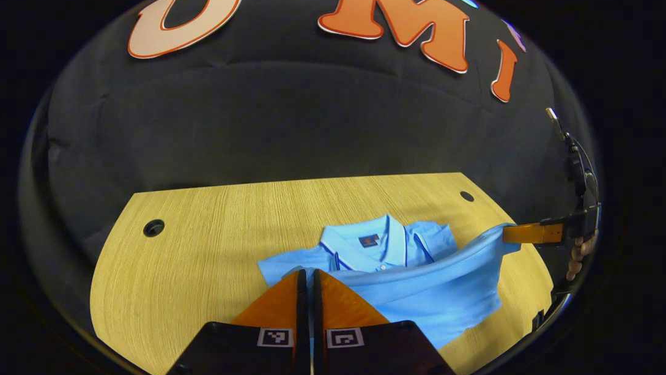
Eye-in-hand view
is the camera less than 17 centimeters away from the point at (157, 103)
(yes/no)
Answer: no
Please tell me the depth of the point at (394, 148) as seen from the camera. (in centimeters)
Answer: Somewhere near 47.8 centimeters.
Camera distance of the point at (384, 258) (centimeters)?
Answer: It's about 30.9 centimeters away.
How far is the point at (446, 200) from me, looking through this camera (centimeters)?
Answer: I'd say 50.7 centimeters.
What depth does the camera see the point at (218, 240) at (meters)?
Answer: 0.297 meters, roughly.
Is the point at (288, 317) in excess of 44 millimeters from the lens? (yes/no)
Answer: yes
